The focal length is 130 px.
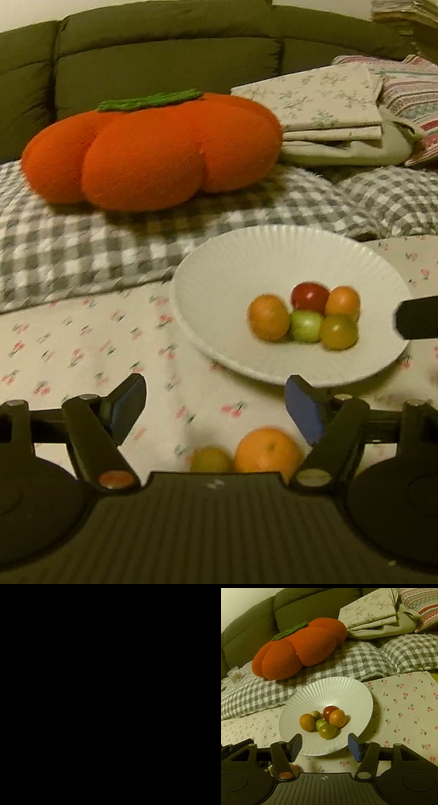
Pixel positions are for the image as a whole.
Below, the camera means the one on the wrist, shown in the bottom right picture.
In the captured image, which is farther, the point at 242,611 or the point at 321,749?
the point at 242,611

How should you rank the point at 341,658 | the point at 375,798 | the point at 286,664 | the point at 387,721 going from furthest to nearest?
the point at 341,658, the point at 286,664, the point at 387,721, the point at 375,798

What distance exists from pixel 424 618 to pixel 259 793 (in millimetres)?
570

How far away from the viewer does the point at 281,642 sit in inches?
14.81

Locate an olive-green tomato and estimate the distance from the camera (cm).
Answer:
[328, 731], 23.9 cm

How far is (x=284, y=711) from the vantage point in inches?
12.69

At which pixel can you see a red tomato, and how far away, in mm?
(330,711), 281 mm

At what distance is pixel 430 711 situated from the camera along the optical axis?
0.728 ft

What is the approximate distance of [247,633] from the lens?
800 mm

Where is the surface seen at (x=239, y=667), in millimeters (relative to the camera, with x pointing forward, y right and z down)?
(911, -737, -248)

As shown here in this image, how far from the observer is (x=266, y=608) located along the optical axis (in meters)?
0.749

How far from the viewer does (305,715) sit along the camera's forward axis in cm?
27.8

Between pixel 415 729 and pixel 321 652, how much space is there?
0.300 m

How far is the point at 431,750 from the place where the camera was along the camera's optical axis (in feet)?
0.566

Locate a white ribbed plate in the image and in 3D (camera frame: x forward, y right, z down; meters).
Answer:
(334,691), at (0.342, 0.012, -0.012)

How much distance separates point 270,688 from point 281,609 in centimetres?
67.3

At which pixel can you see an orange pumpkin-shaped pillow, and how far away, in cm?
(298, 652), 35.2 cm

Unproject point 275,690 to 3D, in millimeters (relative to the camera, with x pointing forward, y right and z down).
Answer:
(409, -174, -20)

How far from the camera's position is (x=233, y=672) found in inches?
22.90

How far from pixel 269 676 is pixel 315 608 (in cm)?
58.5

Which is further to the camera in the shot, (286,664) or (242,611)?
(242,611)
